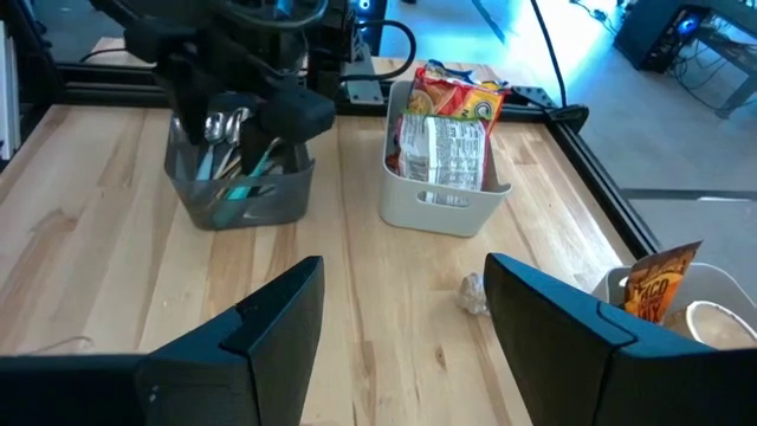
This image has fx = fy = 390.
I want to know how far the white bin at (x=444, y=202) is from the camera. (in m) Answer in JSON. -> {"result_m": 0.405}
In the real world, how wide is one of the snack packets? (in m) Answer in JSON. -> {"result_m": 0.093}
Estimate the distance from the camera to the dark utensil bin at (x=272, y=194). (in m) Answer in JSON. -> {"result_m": 0.381}
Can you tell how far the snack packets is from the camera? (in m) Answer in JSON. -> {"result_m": 0.427}
